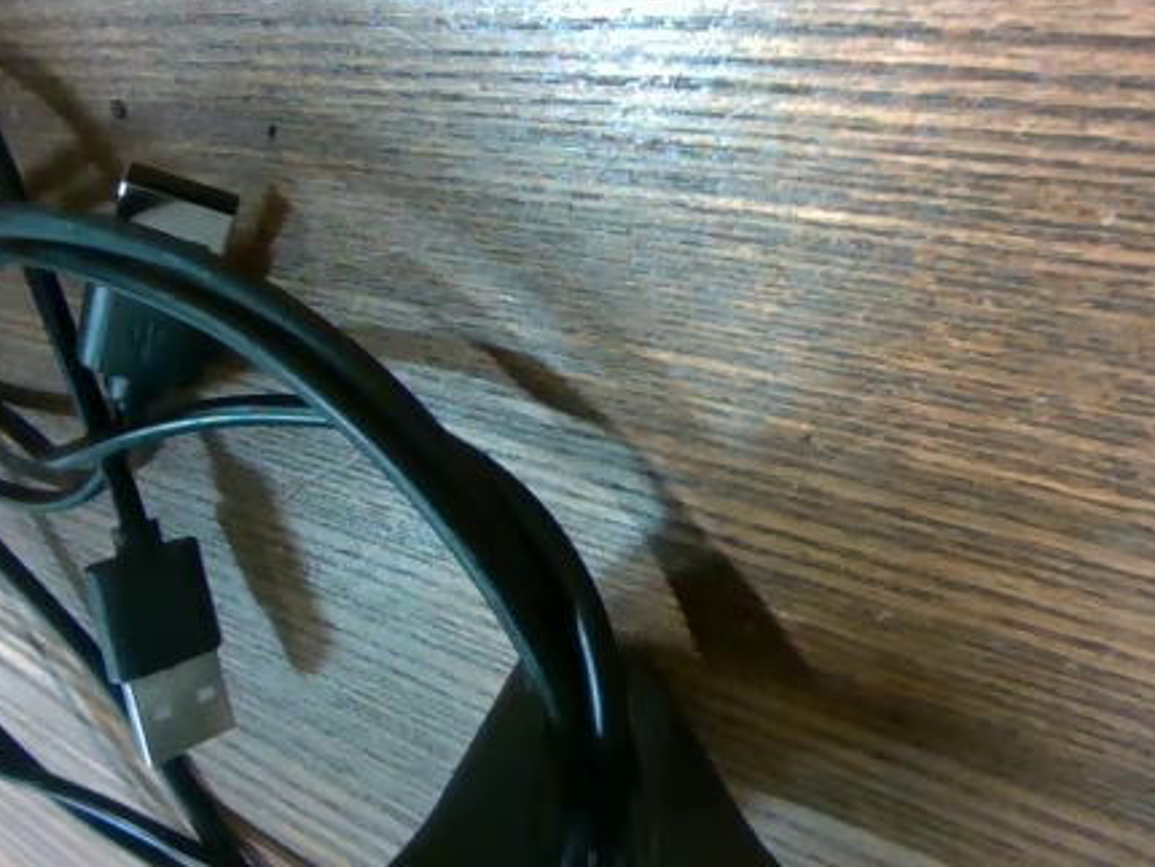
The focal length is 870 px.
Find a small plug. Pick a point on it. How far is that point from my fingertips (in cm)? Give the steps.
Where the fingertips would meet: at (594, 700), depth ≈ 9.5 cm
Small plug: at (149, 589), depth ≈ 11.8 cm
Ahead = object depth − fingertip depth = 11.8 − 9.5 = 2.3 cm
Right of the fingertips ≈ -6.1 cm
Down from the fingertips ≈ -0.6 cm
Distance = √(ahead² + right² + down²) = √(2.3² + (-6.1)² + (-0.6)²) = 6.5 cm
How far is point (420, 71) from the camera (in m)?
0.09
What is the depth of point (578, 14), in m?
0.08
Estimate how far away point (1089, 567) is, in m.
0.07
